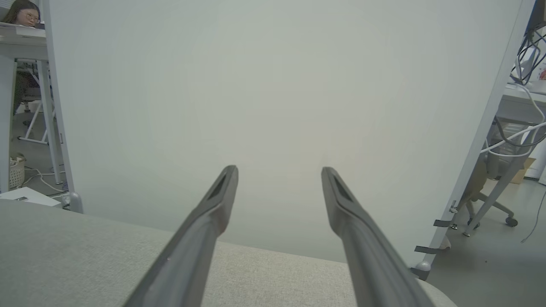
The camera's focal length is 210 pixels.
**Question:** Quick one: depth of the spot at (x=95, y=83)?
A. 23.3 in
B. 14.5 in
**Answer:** A.

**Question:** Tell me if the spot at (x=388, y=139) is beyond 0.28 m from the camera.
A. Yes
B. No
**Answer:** A.

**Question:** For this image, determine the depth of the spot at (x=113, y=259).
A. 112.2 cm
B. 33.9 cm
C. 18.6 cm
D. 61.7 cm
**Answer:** B.

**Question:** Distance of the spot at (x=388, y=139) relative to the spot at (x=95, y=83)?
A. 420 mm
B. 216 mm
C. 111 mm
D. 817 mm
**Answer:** D.

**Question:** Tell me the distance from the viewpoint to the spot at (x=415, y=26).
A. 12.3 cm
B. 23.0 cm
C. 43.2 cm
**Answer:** C.

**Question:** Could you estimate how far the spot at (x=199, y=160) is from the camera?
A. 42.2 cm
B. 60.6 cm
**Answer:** B.

